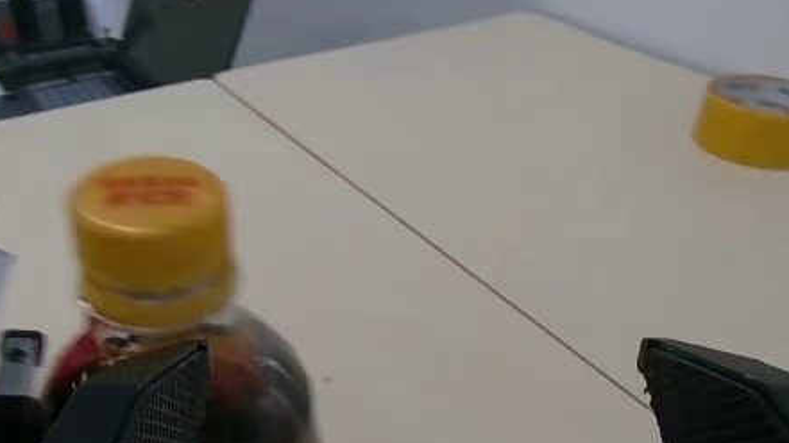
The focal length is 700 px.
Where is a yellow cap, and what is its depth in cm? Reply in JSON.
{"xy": [151, 215], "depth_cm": 12.4}
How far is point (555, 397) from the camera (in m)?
0.311
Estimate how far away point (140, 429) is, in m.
0.074
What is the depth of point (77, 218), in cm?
12.3
